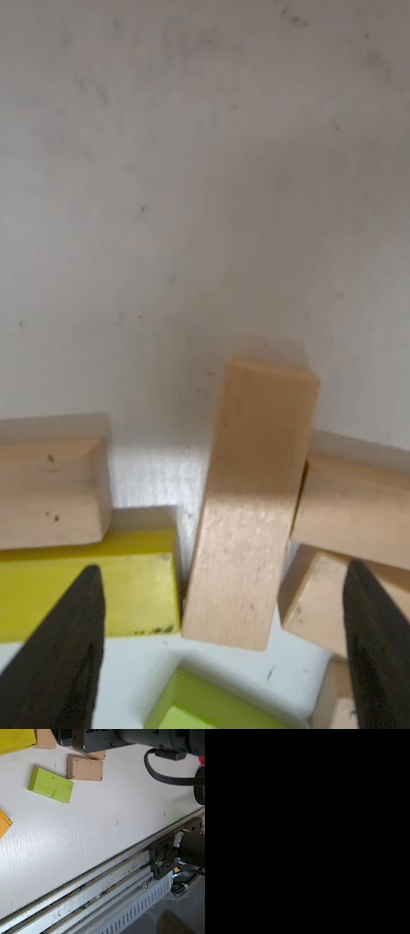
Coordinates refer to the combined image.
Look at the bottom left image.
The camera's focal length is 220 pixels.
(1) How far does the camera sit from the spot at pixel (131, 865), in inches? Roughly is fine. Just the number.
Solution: 17
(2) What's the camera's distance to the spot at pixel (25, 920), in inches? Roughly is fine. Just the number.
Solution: 12
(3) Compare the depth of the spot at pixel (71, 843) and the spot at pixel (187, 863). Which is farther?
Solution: spot at pixel (187, 863)
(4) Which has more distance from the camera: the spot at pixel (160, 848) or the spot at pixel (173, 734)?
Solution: spot at pixel (160, 848)
